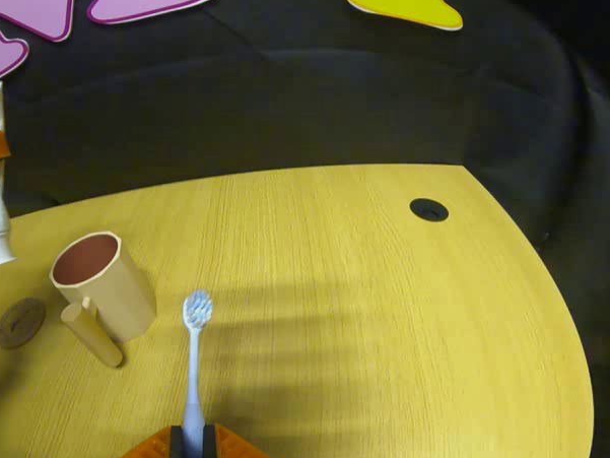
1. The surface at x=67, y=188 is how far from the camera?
Depth: 47.2 centimeters.
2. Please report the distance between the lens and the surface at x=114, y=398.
21.9 centimeters.
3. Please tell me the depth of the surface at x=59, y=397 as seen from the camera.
It's 21.0 centimeters away.
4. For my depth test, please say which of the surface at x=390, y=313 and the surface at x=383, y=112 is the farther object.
It's the surface at x=383, y=112.
